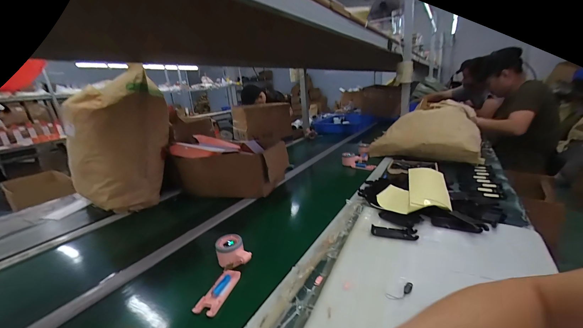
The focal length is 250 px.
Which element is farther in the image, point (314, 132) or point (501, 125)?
point (314, 132)

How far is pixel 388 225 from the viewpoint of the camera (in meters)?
0.62

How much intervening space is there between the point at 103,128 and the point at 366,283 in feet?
2.77

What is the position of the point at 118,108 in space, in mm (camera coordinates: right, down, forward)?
(-547, -175, 780)

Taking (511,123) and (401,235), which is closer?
(401,235)

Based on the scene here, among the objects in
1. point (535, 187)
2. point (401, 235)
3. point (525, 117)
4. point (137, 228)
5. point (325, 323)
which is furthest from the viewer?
point (535, 187)

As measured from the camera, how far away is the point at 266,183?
0.83 metres

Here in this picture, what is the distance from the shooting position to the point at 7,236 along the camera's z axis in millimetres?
803

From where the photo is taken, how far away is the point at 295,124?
6.800 ft

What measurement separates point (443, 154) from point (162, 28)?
1.62 m

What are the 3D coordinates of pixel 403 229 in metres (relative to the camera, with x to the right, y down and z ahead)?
(0.272, 0.159, 0.603)

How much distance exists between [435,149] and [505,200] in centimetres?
36.2

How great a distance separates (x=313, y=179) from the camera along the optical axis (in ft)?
3.81

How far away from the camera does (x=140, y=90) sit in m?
0.82

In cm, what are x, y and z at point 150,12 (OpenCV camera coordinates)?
(-78.2, -84.1, 137.3)

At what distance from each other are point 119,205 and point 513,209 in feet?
3.83

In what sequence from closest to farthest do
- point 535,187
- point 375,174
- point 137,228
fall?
point 137,228, point 375,174, point 535,187

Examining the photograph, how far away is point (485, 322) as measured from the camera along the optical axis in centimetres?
25.6

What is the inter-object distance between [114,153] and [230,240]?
51.6 centimetres

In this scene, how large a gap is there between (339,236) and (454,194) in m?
0.39

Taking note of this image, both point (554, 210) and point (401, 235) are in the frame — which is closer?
point (401, 235)

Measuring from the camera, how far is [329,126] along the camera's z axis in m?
2.01

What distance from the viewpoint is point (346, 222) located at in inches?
25.72
